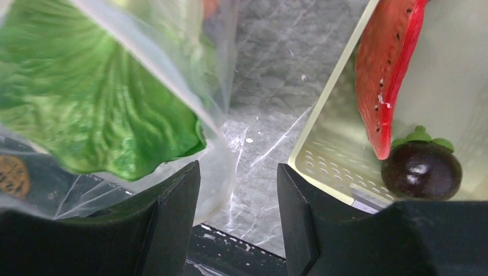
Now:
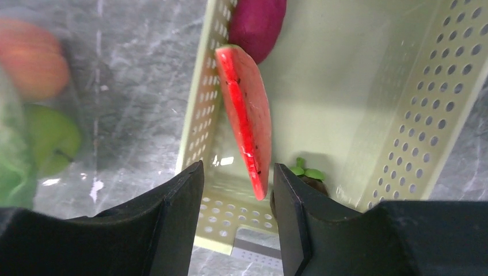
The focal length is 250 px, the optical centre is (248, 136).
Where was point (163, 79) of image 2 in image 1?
[289, 16]
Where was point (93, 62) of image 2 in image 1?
out of view
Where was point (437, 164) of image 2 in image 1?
out of view
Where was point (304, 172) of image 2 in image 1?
[432, 140]
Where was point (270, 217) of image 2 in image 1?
[373, 184]
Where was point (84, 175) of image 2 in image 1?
hidden
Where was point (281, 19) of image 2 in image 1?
out of view
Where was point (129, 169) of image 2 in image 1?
[226, 108]
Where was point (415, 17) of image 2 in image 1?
out of view
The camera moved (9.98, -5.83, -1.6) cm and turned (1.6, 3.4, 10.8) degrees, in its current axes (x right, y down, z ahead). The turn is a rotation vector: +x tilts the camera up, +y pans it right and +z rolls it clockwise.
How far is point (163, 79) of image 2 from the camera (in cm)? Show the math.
In image 1: (289, 16)
Lens distortion: small
With the camera's turn undone = (289, 16) rotated by (-1.6, -3.4, -10.8) degrees = (251, 21)
Shift in x = 251 - 163 = 88 px
Pixels from centre = 251 - 248 = 3 px
Depth = (focal length * move right - pixels from centre * move ahead) / shift = (250 * 9.98 - 3 * (-1.6)) / 88 = (2495 - (-4.8)) / 88 = 2499.8 / 88 = 28.4 cm
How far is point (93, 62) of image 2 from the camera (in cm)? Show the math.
In image 1: out of view, so can't triangulate
Depth by eye: about 28.4 cm
